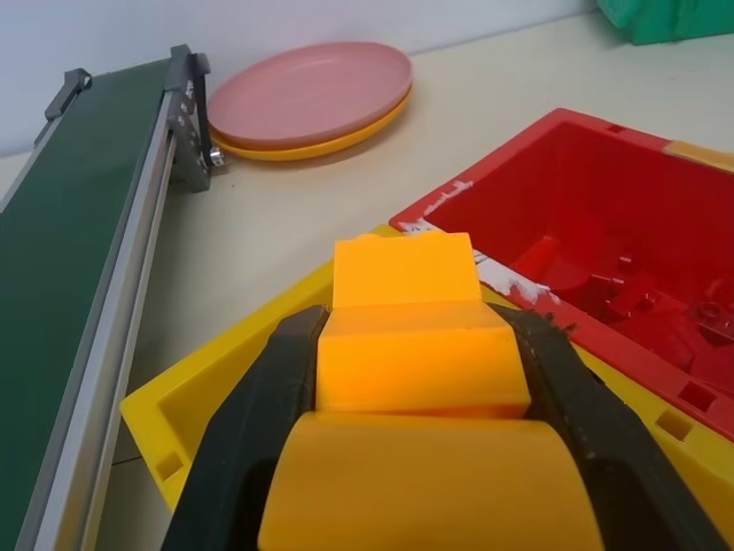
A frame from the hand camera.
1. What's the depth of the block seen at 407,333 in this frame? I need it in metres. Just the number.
0.072
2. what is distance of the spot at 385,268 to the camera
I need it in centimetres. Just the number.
10.2
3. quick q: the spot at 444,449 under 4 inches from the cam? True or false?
True
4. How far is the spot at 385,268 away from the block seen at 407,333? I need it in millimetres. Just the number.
32
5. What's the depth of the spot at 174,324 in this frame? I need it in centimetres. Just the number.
28.4
